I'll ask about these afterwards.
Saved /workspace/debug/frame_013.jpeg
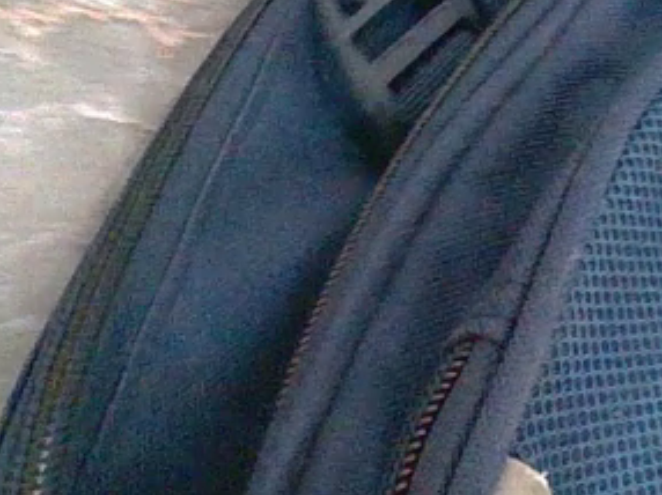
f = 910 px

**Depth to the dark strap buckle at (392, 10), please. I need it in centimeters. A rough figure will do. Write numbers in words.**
sixteen centimetres

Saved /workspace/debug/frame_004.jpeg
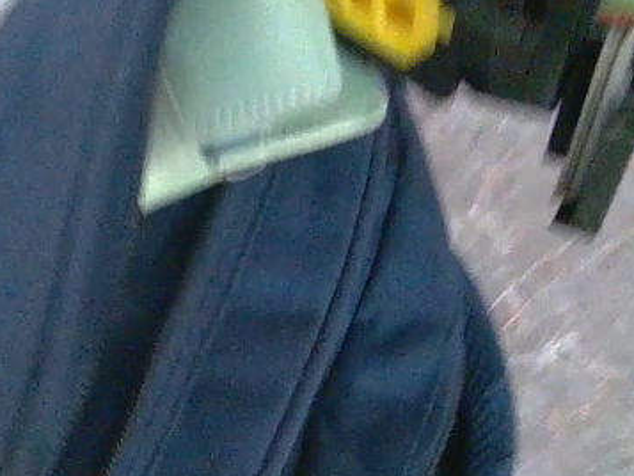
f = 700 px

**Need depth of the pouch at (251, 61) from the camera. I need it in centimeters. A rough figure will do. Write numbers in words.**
sixteen centimetres

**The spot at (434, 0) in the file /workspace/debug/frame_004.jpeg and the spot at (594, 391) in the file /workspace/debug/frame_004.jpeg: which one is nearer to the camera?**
the spot at (434, 0) in the file /workspace/debug/frame_004.jpeg

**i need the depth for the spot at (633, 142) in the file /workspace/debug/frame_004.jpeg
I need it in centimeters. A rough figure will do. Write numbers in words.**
fifteen centimetres

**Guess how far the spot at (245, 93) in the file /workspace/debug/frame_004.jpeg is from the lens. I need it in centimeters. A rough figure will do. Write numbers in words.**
sixteen centimetres

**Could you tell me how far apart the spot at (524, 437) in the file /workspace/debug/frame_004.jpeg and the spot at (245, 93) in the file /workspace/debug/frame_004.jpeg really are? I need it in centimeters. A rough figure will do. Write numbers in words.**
twenty centimetres

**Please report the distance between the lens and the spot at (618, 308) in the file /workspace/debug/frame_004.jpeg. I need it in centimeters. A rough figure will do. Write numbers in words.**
thirty-five centimetres

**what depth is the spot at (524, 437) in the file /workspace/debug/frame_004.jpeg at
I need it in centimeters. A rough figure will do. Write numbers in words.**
twenty-nine centimetres

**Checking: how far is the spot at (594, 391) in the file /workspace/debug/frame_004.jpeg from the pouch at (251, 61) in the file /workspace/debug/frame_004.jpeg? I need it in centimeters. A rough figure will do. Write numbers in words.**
twenty-three centimetres

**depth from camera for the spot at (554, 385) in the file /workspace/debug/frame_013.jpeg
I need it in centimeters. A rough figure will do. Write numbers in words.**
eleven centimetres

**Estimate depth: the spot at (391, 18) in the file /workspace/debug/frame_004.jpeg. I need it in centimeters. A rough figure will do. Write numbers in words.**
sixteen centimetres

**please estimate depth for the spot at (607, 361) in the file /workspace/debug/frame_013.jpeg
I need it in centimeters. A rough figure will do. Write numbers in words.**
eleven centimetres

